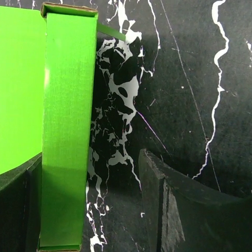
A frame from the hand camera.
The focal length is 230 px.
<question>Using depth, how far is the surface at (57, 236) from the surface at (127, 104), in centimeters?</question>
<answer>9.3cm</answer>
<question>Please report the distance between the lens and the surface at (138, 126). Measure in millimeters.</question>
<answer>156mm</answer>
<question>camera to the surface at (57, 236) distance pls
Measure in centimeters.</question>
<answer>11.4cm</answer>
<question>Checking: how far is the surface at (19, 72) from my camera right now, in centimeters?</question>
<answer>14.6cm</answer>
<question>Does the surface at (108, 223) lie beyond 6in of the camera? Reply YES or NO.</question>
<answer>YES</answer>
